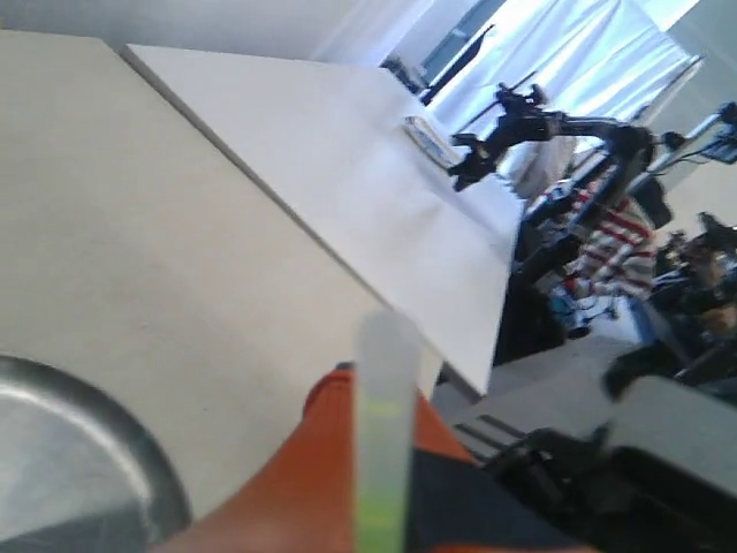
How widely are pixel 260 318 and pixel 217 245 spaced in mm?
110

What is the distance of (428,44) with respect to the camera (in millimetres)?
3810

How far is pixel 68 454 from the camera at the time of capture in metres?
0.386

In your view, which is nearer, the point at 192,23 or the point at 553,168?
the point at 192,23

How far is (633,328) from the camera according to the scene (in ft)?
5.135

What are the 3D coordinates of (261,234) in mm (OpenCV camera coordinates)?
(-141, -22, 759)

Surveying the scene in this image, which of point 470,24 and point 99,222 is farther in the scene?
point 470,24

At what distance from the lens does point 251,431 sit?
50.9 cm

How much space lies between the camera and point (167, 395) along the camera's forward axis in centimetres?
47.8

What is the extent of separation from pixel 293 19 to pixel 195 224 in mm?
816

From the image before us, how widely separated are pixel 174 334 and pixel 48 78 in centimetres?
38.7

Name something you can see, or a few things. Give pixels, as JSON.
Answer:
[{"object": "stick", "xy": [381, 460]}]

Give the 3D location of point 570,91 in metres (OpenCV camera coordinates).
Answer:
(1.177, -0.920, 3.302)

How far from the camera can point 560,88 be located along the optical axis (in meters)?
3.313

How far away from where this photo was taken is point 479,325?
1.023m

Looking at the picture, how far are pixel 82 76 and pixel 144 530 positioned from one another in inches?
23.37

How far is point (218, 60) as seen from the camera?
107.4cm

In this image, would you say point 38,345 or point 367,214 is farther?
point 367,214
